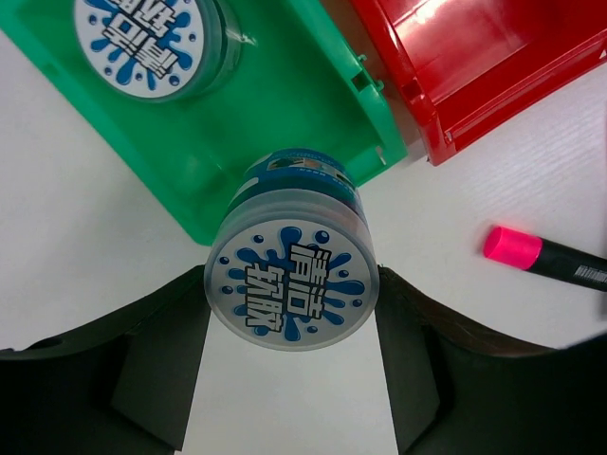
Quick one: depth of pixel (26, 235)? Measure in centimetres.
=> approximately 29.1 centimetres
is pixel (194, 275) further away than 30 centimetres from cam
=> no
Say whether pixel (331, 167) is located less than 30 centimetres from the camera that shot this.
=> yes
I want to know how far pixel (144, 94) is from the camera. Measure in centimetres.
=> approximately 17.7 centimetres
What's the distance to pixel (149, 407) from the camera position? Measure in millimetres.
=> approximately 89 millimetres
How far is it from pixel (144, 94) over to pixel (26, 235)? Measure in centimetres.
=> approximately 19.7 centimetres
